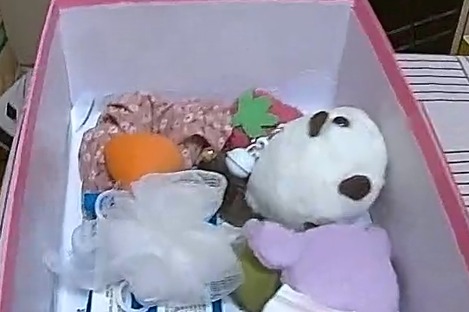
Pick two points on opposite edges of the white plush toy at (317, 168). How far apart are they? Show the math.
Physical size ≈ 8.4 cm
Edges: (246, 177), (387, 160)
Size in pixels = √((387 - 246)² + (177 - 160)²) = 142 px
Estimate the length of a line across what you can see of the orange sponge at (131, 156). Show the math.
Physical size ≈ 4.4 cm
Edges: (105, 165), (176, 143)
Size in pixels = √((176 - 105)² + (165 - 143)²) = 74 px
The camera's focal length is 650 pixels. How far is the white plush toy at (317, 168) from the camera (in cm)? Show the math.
Depth = focal length · physical size / size in pixels = 650 · 8.4 / 142 = 38.5 cm
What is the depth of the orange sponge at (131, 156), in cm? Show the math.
Depth = focal length · physical size / size in pixels = 650 · 4.4 / 74 = 38.6 cm
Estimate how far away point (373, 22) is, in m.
0.387
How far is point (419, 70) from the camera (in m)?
0.537
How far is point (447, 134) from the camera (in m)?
0.483
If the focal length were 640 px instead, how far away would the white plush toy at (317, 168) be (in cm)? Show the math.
Depth = focal length · physical size / size in pixels = 640 · 8.4 / 142 = 37.9 cm
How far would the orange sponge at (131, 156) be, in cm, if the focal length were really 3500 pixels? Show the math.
Depth = focal length · physical size / size in pixels = 3500 · 4.4 / 74 = 208.1 cm
